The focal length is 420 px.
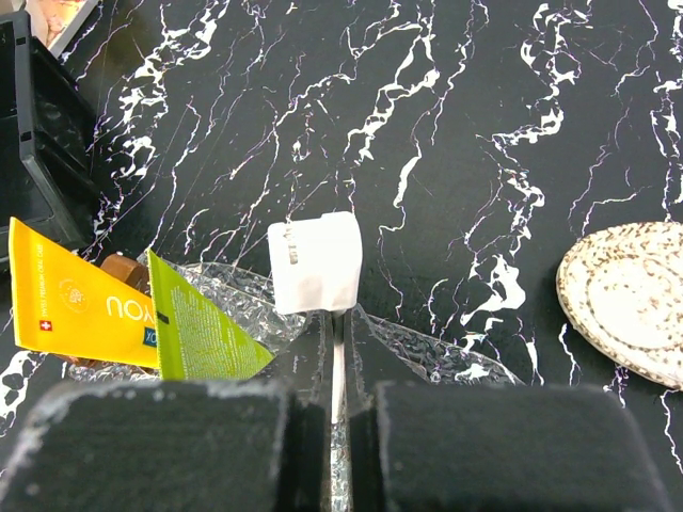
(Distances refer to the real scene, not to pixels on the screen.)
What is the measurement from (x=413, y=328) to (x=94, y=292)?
0.191 m

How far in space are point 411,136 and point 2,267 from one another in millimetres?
316

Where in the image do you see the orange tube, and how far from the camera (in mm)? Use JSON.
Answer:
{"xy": [75, 304], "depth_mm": 149}

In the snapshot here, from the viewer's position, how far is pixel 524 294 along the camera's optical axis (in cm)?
28.6

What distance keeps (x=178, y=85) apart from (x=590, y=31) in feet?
1.225

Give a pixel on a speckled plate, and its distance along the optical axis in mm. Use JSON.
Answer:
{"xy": [630, 309], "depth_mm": 272}

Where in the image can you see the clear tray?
(438, 363)

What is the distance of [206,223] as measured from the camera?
0.323m

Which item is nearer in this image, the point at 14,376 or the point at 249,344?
the point at 249,344

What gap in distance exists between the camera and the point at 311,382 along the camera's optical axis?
8.4 cm

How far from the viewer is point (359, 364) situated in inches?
3.62

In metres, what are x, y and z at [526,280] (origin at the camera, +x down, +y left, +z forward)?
(0.014, -0.126, 0.290)

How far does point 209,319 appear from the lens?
15.2 cm

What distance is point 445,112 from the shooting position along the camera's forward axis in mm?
346

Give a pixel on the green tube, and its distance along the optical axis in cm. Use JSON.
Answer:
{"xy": [197, 331], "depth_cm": 14.1}

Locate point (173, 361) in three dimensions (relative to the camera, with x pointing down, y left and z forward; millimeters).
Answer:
(29, 49, 119)

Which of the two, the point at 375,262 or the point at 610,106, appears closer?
the point at 375,262

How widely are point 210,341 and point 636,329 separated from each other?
0.264 meters

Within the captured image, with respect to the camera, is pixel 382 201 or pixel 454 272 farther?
pixel 382 201

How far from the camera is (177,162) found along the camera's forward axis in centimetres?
34.6

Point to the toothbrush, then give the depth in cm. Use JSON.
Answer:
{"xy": [314, 261], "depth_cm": 10.2}

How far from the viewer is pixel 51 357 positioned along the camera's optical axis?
11.50 inches
